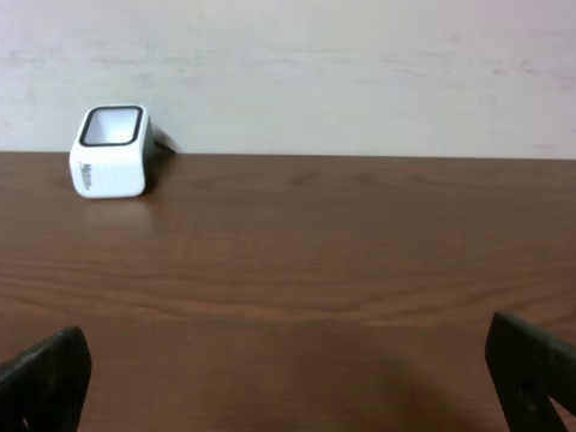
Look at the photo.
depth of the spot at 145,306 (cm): 33
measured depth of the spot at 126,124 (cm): 50
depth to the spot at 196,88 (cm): 56
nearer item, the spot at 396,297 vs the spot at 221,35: spot at 396,297
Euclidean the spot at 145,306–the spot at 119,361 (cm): 6
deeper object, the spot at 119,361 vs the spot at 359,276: spot at 359,276
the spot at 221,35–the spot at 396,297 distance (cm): 41
